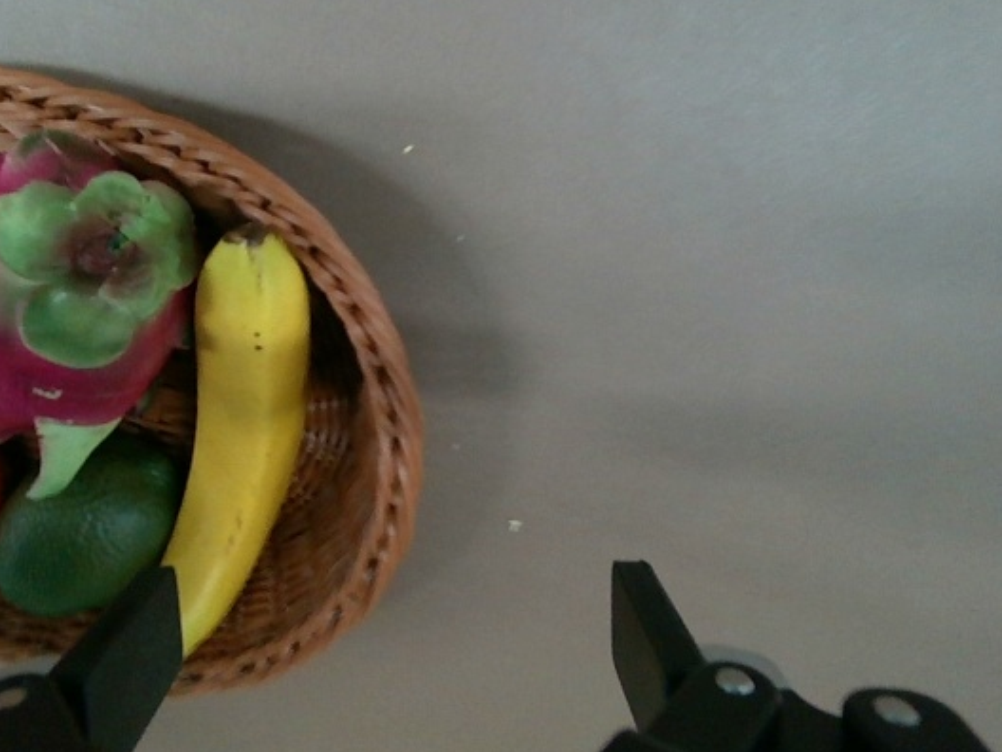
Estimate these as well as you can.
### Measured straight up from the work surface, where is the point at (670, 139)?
~0.0 cm.

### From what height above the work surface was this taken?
~29.6 cm.

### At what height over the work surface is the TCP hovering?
~15.5 cm.

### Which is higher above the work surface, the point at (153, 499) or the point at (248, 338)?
The point at (248, 338).

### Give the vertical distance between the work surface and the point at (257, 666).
~6.4 cm.

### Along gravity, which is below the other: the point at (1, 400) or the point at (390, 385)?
The point at (390, 385).

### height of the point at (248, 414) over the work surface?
~7.0 cm.

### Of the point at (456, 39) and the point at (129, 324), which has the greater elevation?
The point at (129, 324).

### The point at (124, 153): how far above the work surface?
~7.1 cm.

